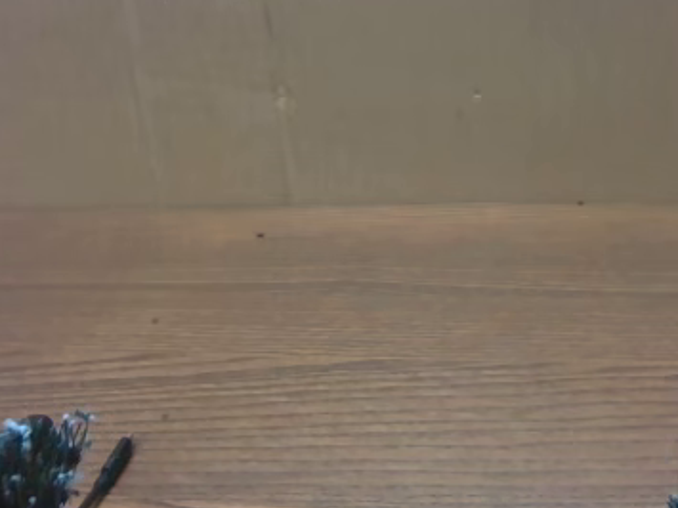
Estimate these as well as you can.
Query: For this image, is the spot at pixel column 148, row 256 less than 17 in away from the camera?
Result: no
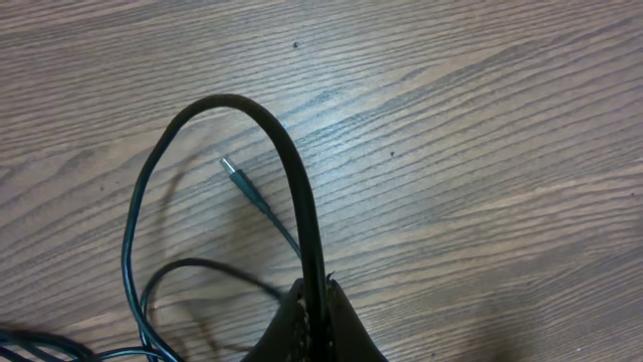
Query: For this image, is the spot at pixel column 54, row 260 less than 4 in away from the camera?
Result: no
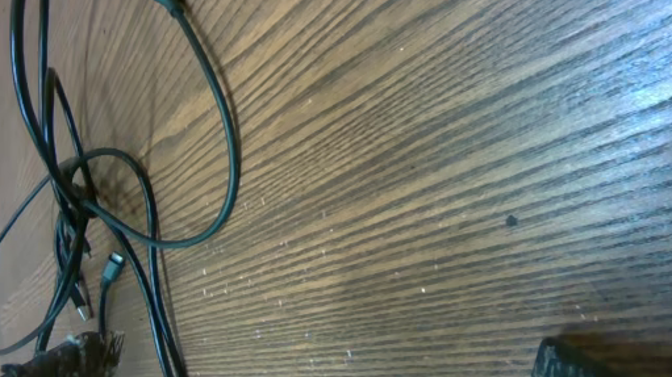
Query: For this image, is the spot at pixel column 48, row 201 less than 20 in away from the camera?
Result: yes
